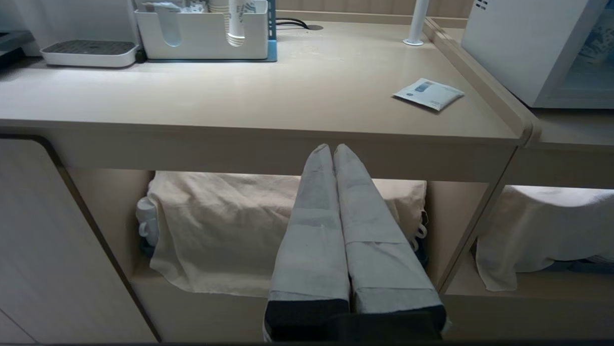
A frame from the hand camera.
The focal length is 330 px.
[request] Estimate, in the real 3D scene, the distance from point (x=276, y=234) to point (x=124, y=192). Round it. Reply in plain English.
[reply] I get 39 cm.
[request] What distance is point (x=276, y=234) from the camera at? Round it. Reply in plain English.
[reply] I'd say 85 cm.
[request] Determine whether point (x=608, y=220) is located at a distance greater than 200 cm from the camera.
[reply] no
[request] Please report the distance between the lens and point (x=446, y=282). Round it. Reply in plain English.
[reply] 84 cm from the camera.
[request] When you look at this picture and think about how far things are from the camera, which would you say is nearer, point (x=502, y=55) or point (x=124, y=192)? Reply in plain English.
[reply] That's point (x=502, y=55).
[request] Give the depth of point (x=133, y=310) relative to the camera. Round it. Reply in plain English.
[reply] Maybe 92 cm.
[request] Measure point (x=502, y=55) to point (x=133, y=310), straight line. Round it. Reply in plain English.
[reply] 113 cm or so.
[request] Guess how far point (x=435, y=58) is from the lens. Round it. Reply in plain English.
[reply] It's 84 cm away.
